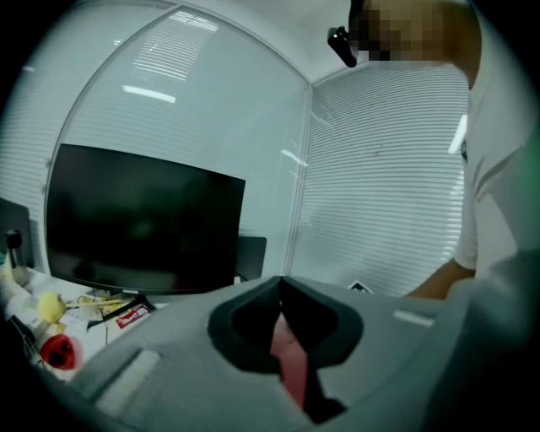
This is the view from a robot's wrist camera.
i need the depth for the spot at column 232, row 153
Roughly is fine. 548 mm
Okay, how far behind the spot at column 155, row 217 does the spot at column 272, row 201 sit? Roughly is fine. 472 mm
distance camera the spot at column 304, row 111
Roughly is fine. 847 mm
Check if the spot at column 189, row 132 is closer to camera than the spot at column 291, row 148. yes
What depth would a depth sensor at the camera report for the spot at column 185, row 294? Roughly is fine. 298 mm
